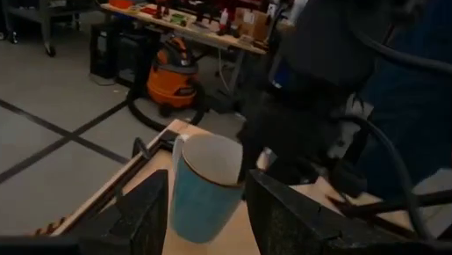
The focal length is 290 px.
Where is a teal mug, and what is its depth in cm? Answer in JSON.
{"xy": [204, 185], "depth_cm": 30.7}
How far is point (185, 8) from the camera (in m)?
3.205
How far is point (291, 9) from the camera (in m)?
2.326
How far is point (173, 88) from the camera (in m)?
2.654
